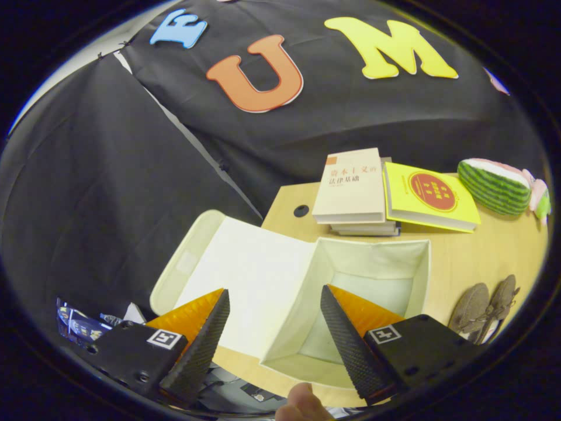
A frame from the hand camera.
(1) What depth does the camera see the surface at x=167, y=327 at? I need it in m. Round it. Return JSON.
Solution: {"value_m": 0.07}
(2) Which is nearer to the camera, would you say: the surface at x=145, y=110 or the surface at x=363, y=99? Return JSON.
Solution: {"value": "surface at x=363, y=99"}
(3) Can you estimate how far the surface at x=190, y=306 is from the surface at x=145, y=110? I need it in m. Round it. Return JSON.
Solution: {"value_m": 0.94}
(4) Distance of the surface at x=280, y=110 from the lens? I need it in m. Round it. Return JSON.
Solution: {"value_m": 0.57}
